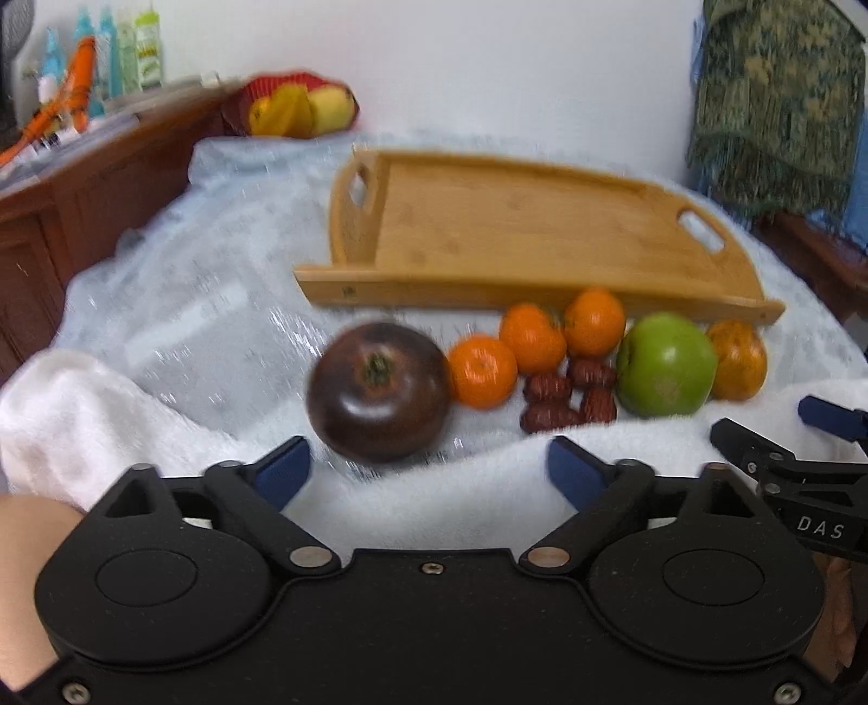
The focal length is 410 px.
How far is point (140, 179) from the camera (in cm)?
35.0
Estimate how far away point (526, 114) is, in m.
0.68
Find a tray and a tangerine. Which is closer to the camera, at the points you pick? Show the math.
Tray: pixel (441, 231), depth ≈ 30.4 cm
Tangerine: pixel (483, 365), depth ≈ 18.8 cm
Depths: 18.8 < 30.4
Closer: tangerine
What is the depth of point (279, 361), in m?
0.21
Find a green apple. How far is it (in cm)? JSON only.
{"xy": [667, 360], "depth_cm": 17.4}
